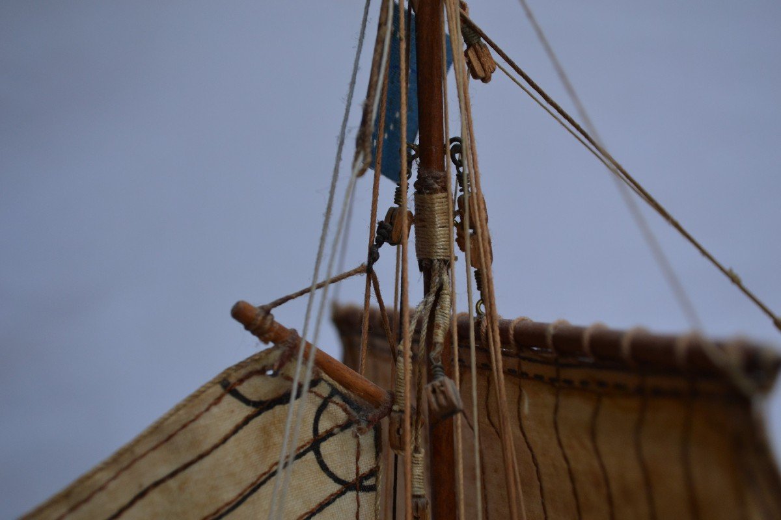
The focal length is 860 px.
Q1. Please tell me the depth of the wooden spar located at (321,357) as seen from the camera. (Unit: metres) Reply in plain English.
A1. From where the picture was taken, the wooden spar located at (321,357) is about 0.161 m away.

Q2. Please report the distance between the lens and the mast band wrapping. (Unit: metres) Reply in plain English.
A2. From the viewpoint of this photo, the mast band wrapping is 0.166 m away.

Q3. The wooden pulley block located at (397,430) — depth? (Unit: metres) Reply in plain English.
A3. The distance between the lens and the wooden pulley block located at (397,430) is 0.159 m.

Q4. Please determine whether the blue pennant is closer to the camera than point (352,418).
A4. no

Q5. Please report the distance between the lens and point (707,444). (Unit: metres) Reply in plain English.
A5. Looking through the camera, point (707,444) is about 0.123 m away.

